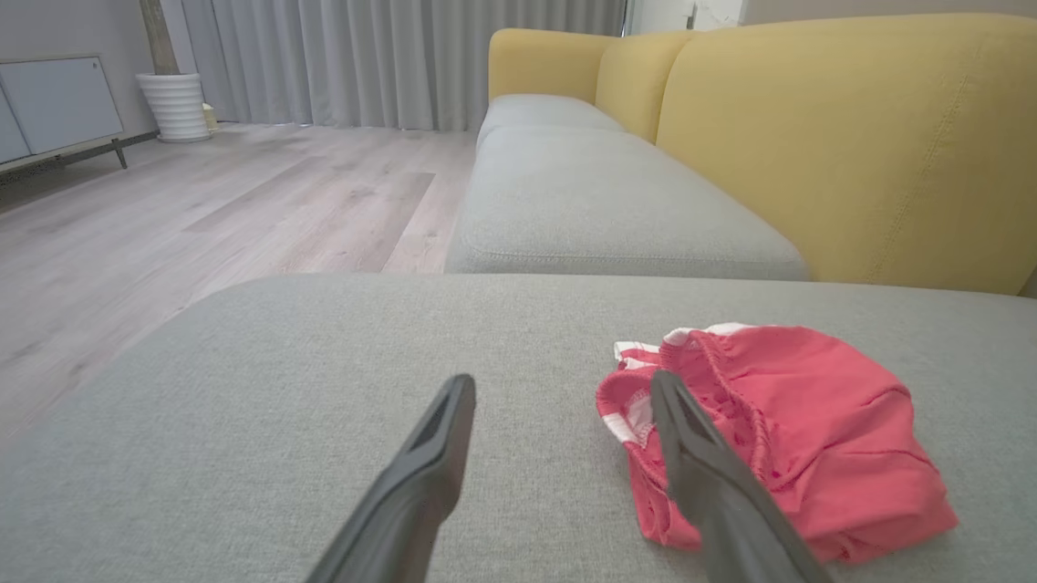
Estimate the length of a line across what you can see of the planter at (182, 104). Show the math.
Actual size ~ 27.5 cm
Edge pixels: (153, 110), (203, 100)
Size in pixels = sqrt((203 - 153)**2 + (110 - 100)**2) = 51 px
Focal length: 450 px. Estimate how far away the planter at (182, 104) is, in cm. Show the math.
Depth = focal length * actual size / size in pixels = 450 * 27.5 / 51 = 242.6 cm
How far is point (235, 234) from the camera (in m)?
1.455
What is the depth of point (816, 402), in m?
0.232
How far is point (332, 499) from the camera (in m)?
0.222
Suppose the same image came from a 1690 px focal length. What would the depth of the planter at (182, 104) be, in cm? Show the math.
Depth = focal length * actual size / size in pixels = 1690 * 27.5 / 51 = 911.3 cm
